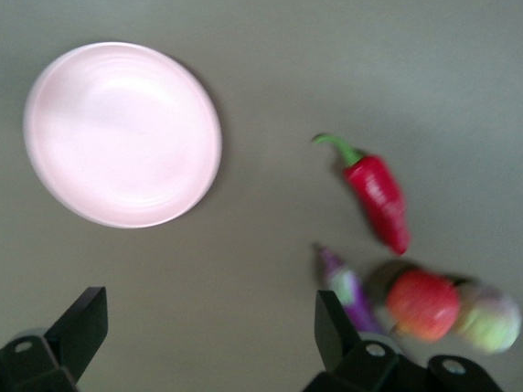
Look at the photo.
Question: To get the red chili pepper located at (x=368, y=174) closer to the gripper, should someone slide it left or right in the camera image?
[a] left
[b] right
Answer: [a] left

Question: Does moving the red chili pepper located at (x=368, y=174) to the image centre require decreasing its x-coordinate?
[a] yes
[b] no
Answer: [a] yes

